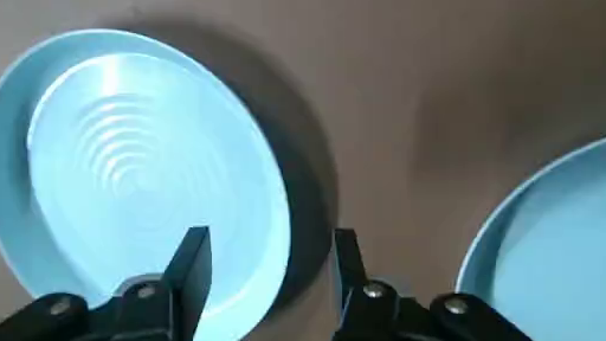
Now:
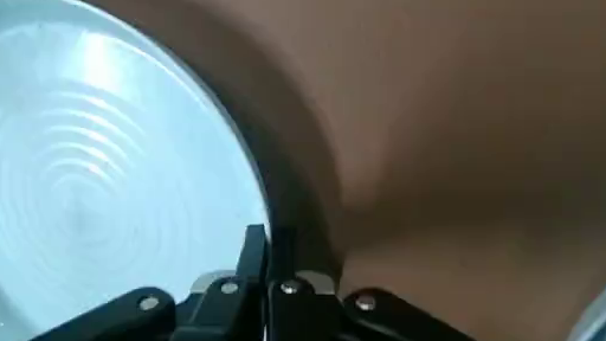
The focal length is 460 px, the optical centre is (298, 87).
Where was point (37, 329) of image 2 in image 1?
[87, 279]
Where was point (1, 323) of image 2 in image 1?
[60, 274]
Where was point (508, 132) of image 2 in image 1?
[427, 108]
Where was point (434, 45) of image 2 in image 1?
[377, 51]
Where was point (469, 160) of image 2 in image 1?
[403, 129]
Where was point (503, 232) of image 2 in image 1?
[429, 178]
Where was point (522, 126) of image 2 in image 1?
[436, 104]
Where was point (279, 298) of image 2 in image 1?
on the gripper
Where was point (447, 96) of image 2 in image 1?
[387, 85]
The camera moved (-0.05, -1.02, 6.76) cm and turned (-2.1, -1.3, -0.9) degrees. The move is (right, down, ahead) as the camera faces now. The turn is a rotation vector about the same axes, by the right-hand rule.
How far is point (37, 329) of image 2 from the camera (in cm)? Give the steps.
Same point in image 1: (87, 279)
Lens distortion: small
Corrected for the turn = (87, 279) rotated by (2.1, 1.3, 0.9) degrees = (100, 255)
Disparity in y = 255 - 329 = -74 px
Pixels from centre = 255 - 87 = 168 px
Depth = (focal length * move down - pixels from centre * move ahead) / disparity = (460 * (-1.02) - 168 * 6.76) / (-74) = (-469.2 - 1135.68) / (-74) = -1604.88 / (-74) = 21.7 cm
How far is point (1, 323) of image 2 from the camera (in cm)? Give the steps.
Same point in image 1: (60, 274)
Lens distortion: small
Corrected for the turn = (60, 274) rotated by (2.1, 1.3, 0.9) degrees = (74, 249)
Disparity in y = 249 - 323 = -74 px
Pixels from centre = 249 - 87 = 162 px
Depth = (focal length * move down - pixels from centre * move ahead) / disparity = (460 * (-1.02) - 162 * 6.76) / (-74) = (-469.2 - 1095.12) / (-74) = -1564.32 / (-74) = 21.1 cm
